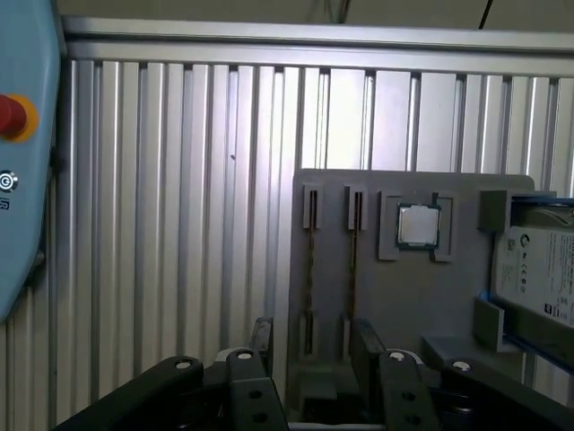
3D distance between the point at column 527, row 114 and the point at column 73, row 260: 16.4 in.
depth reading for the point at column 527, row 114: 11.8 in.
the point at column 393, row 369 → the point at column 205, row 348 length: 9.9 in.
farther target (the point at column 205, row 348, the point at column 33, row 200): The point at column 205, row 348.
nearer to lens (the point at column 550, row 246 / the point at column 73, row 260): The point at column 550, row 246.
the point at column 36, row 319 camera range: 12.5 in.
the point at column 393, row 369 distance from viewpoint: 3.9 in.
